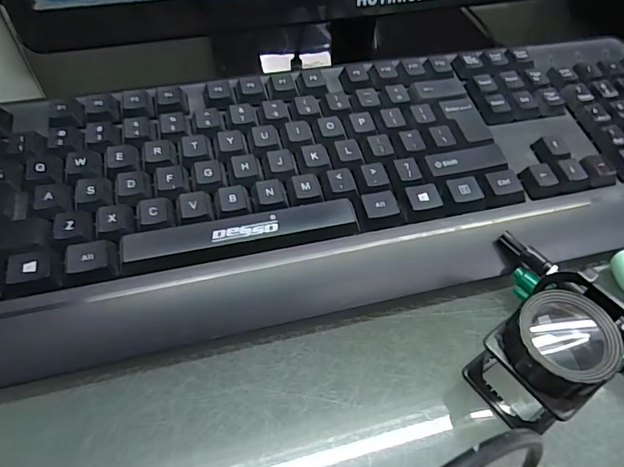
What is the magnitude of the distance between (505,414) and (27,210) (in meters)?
0.24

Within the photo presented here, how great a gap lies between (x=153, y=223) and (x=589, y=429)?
0.22m

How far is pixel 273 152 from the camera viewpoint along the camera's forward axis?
0.25 meters

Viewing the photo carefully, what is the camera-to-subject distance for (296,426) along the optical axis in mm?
196

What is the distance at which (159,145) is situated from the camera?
0.25 meters

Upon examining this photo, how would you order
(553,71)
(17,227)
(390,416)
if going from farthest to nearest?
(553,71)
(17,227)
(390,416)

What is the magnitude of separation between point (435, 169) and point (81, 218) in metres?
0.18

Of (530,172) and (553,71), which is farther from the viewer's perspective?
(553,71)

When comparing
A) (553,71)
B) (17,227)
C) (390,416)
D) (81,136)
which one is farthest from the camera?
(553,71)

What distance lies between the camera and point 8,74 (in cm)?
29.0

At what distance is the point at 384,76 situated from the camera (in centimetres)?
29.0

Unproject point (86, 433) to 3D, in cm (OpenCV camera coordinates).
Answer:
(-9.3, 8.3, 19.3)

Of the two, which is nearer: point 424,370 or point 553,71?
point 424,370

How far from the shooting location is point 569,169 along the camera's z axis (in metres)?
0.26

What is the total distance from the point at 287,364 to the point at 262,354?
1.3 centimetres

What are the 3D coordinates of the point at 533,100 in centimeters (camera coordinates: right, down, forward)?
(14.0, -8.4, 28.5)

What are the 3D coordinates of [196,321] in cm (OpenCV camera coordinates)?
(-5.3, 4.0, 21.4)

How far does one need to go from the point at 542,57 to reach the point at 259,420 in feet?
0.98

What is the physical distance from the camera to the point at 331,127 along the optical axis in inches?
10.35

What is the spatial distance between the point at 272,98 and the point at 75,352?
6.65 inches

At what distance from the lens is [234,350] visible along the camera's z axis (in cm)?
21.7

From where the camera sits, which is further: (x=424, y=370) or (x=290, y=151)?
(x=290, y=151)

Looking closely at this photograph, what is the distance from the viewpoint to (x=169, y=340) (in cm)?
21.3
